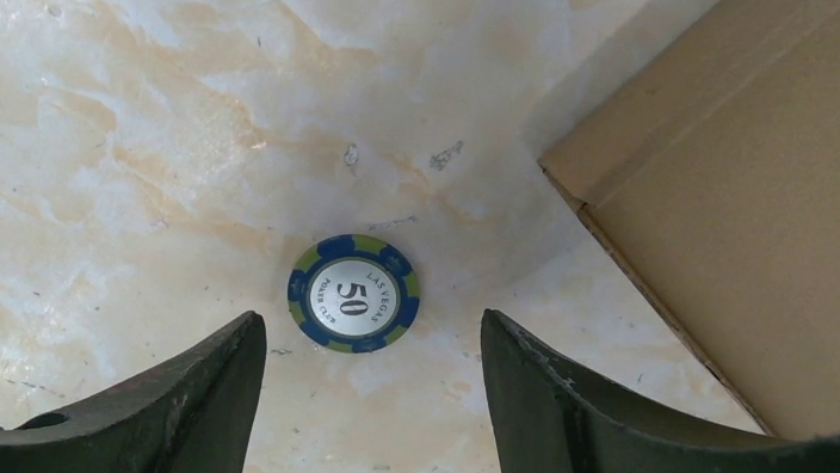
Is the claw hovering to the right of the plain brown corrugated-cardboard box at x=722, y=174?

no

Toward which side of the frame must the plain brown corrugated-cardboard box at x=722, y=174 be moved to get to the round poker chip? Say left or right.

left

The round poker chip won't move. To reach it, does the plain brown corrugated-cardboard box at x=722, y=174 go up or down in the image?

down

